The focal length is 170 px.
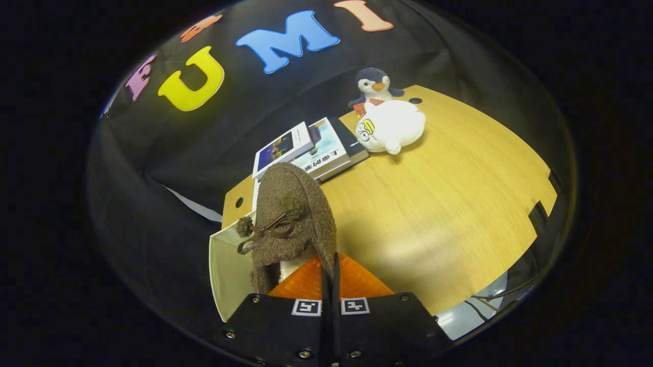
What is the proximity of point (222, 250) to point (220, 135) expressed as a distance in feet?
1.96

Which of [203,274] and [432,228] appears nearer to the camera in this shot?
[432,228]

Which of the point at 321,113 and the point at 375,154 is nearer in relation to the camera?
the point at 375,154

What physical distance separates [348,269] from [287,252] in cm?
5.4

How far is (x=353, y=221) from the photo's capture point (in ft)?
1.25

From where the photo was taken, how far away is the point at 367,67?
0.50 meters

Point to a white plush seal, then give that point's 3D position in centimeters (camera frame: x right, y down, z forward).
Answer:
[393,127], at (14.9, -17.3, 36.0)

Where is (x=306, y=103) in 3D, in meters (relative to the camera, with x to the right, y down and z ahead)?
(-0.107, -0.424, 0.624)

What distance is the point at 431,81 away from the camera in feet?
1.68

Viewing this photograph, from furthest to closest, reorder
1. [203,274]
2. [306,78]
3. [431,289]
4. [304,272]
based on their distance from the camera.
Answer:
[203,274], [306,78], [431,289], [304,272]

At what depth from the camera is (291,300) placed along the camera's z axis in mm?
68

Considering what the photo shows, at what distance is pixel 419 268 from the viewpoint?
26.1 cm

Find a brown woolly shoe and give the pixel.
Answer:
(293, 214)

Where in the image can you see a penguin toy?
(375,86)

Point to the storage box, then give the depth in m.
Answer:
(227,265), 0.315 m

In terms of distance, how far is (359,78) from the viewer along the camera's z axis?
0.38 m

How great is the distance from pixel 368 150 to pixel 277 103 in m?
0.47

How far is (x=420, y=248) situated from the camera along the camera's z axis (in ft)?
0.92

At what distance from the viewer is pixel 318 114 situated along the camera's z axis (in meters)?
0.68

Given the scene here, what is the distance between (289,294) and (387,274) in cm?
27.6

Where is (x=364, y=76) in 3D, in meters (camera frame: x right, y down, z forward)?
(0.095, -0.375, 0.367)
